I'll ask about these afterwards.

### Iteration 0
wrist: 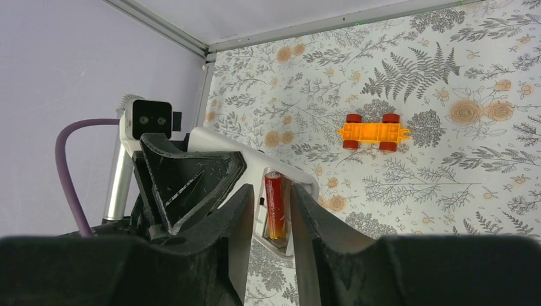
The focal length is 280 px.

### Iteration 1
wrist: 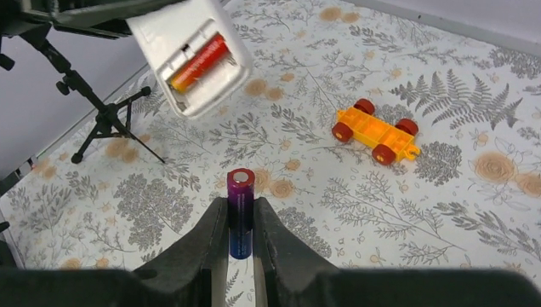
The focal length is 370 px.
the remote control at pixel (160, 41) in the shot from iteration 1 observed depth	20.2 centimeters
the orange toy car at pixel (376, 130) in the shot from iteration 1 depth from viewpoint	48.3 centimeters

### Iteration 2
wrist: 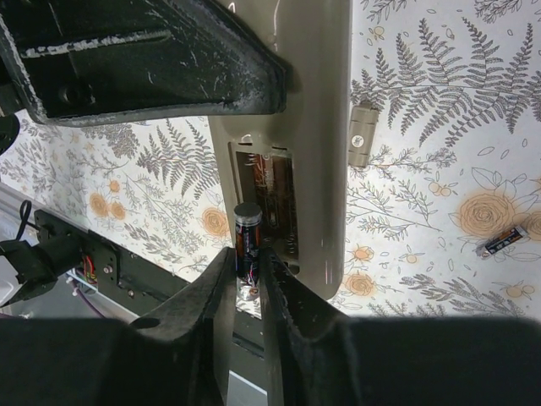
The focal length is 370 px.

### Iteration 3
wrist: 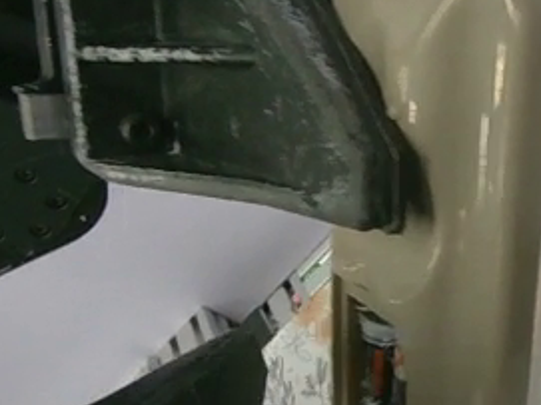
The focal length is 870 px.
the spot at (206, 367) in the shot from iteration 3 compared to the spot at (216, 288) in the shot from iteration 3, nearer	the spot at (206, 367) in the shot from iteration 3
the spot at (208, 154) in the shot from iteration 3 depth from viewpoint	16.5 centimeters
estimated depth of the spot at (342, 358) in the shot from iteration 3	15.7 centimeters
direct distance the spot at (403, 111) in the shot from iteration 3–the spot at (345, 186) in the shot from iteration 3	1.4 centimeters
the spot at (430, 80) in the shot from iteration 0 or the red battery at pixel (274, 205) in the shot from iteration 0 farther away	the spot at (430, 80) in the shot from iteration 0
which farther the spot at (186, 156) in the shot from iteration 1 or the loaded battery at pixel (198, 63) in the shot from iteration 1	the spot at (186, 156) in the shot from iteration 1
